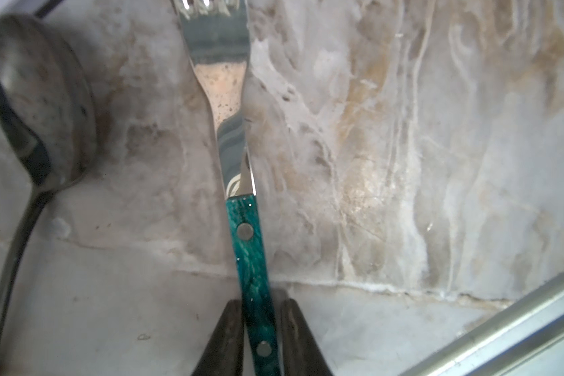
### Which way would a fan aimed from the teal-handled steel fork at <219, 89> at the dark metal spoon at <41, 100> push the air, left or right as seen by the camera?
left

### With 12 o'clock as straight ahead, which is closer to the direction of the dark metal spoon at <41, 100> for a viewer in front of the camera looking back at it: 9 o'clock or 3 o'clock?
3 o'clock

